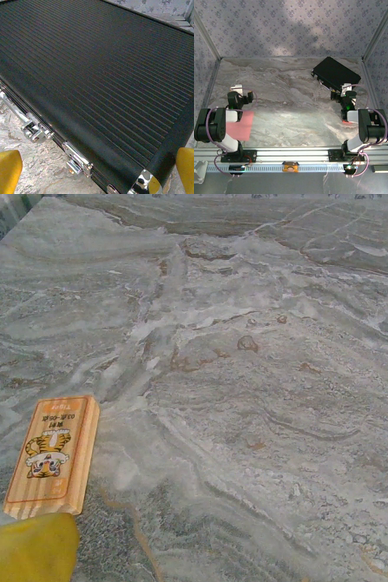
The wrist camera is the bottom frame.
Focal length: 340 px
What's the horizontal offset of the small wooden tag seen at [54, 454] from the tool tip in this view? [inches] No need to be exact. 4 inches left.
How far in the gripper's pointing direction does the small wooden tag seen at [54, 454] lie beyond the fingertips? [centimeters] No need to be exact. 6 centimeters.
